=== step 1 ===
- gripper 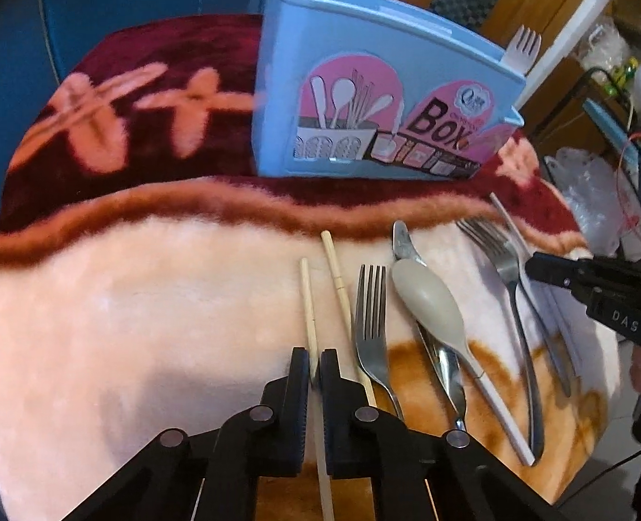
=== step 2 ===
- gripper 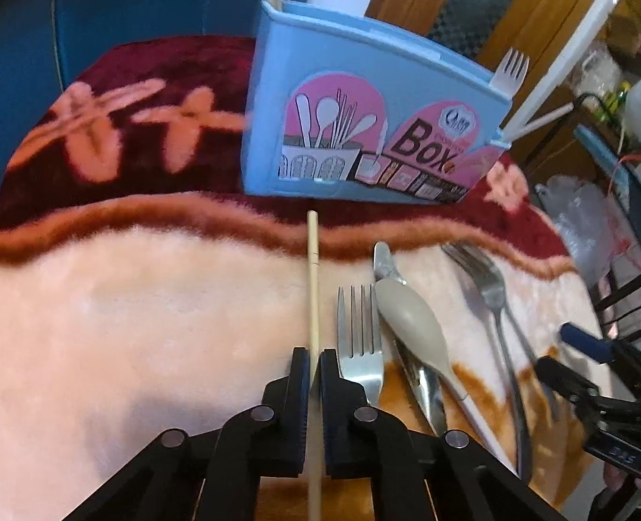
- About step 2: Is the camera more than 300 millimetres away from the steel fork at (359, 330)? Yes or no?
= No.
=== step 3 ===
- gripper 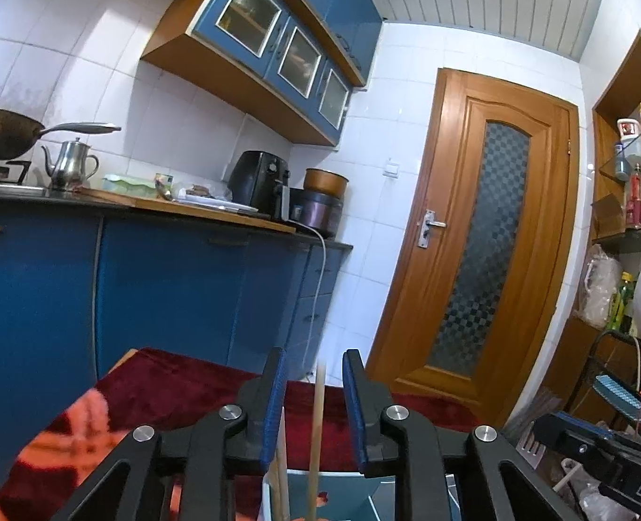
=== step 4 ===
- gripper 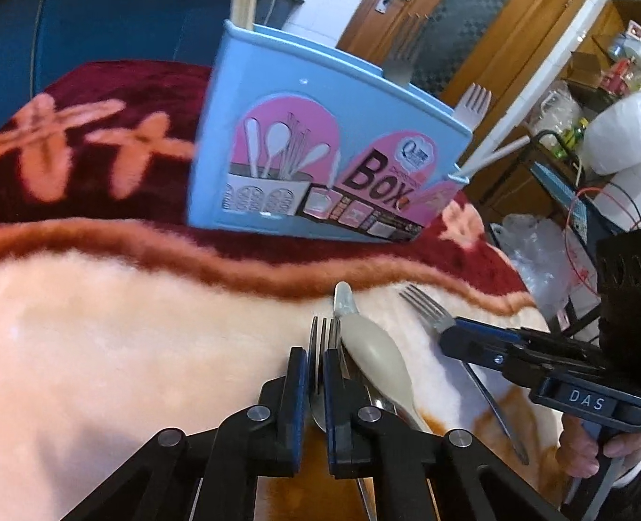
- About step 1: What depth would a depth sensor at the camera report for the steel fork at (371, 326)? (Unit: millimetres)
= 133
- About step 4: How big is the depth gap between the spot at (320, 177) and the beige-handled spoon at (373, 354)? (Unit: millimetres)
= 23
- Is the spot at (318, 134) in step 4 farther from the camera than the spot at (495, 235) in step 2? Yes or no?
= No.
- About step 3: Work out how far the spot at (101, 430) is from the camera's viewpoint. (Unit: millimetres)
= 180
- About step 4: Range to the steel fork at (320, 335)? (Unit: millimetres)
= 134
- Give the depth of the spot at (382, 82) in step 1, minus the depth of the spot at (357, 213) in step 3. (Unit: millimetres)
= -1424
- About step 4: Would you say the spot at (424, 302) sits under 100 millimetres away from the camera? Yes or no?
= No.
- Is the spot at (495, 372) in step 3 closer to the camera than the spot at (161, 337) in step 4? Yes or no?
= No.
